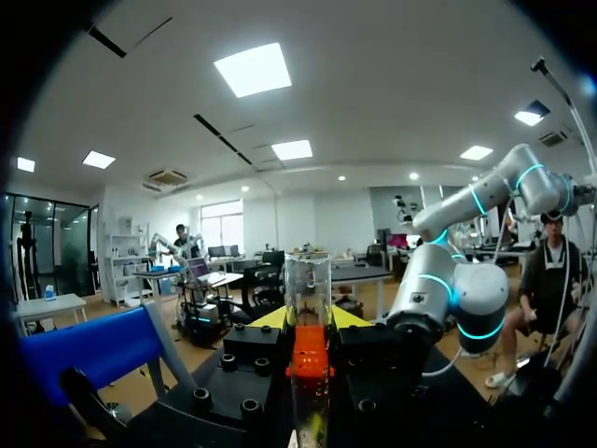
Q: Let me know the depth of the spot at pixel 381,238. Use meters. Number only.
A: 5.049
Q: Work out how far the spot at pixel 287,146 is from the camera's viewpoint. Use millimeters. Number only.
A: 2908
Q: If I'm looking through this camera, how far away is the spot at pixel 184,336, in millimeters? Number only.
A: 1883
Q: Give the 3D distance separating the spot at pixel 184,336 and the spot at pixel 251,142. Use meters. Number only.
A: 2.871
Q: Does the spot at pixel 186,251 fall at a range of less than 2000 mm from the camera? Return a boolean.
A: False
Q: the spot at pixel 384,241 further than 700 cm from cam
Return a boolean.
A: False
